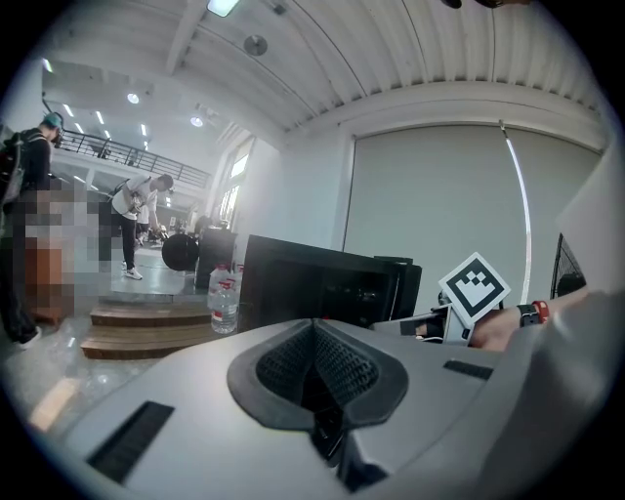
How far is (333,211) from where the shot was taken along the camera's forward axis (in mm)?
1699

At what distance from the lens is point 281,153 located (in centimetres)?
251.9

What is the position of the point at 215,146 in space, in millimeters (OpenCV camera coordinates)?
(-3483, -3673, 4098)

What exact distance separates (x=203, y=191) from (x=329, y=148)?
4.802m

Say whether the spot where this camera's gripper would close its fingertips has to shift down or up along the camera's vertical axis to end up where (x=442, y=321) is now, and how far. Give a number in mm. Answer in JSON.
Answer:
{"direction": "down", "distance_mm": 47}

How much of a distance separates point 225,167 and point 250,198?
10.407 feet

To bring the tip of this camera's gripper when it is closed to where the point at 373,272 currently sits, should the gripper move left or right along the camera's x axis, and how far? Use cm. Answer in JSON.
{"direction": "right", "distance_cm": 16.7}

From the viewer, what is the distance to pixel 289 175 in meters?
2.270

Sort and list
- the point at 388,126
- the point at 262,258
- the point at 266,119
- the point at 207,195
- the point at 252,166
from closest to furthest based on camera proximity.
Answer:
the point at 262,258 → the point at 388,126 → the point at 266,119 → the point at 252,166 → the point at 207,195

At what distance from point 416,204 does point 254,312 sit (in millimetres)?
1763

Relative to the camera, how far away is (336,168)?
1.746m

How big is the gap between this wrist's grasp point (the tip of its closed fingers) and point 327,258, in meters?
0.216

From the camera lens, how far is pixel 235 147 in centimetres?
453.4

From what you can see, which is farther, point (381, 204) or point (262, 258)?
point (381, 204)

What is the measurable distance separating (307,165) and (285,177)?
0.453 metres

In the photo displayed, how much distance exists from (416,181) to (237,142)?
5.855 m

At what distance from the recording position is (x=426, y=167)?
1.304 meters

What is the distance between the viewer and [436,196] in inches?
48.83

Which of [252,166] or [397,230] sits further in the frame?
[252,166]

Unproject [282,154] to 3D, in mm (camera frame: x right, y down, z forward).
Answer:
(-563, -1791, 2491)

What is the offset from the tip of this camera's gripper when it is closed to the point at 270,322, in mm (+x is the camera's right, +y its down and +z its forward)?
(-94, 96, 165)

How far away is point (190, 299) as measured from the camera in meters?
1.691

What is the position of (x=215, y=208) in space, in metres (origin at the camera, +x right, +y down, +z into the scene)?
(-3.377, -1.416, 4.503)

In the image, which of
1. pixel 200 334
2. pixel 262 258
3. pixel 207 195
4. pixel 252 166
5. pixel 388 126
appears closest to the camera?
pixel 262 258

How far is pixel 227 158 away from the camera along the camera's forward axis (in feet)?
14.865

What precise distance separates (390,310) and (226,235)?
100.62 inches

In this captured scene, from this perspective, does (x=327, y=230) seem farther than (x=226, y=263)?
No
